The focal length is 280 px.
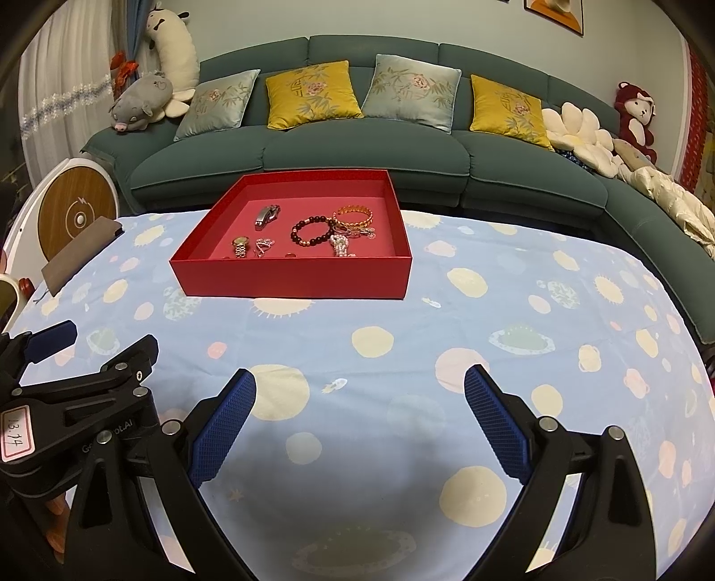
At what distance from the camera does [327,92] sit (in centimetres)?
98.6

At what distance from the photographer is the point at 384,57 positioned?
983mm

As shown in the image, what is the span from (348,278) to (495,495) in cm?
21.5

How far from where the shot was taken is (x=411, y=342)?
229 millimetres

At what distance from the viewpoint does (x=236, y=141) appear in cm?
86.6

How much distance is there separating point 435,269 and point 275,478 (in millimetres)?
258

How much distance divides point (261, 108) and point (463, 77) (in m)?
1.046

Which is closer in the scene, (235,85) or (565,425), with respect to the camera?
(565,425)

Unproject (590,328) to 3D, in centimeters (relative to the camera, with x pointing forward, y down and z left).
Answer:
(23.2, 4.4, -27.2)

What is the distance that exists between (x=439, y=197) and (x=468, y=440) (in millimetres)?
887

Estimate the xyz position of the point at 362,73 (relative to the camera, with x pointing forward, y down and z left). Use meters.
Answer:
(1.068, -1.084, -0.025)

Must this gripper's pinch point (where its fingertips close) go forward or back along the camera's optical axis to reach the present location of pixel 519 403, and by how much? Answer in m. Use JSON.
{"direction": "back", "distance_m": 0.052}

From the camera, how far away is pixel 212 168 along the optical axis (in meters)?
0.829

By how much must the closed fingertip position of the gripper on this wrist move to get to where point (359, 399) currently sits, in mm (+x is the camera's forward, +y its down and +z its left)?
(62, 44, -1)

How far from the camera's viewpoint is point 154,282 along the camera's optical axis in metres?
0.282

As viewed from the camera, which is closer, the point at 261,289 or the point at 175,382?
the point at 175,382

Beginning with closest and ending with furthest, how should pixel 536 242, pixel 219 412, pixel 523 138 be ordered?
pixel 219 412, pixel 536 242, pixel 523 138

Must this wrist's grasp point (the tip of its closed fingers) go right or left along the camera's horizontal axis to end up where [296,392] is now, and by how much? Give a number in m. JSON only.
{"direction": "left", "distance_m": 0.047}

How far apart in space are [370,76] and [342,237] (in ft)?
4.051

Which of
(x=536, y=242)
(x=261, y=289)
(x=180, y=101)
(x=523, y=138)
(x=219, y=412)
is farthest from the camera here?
(x=180, y=101)

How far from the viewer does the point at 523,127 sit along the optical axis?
0.920 metres

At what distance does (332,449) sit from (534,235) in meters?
0.415

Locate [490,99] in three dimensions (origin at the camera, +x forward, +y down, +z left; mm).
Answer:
(948, -893, -622)

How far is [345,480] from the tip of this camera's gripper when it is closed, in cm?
8.7

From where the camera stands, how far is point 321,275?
0.244m

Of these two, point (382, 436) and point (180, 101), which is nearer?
point (382, 436)

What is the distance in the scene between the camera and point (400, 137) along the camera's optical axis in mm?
835
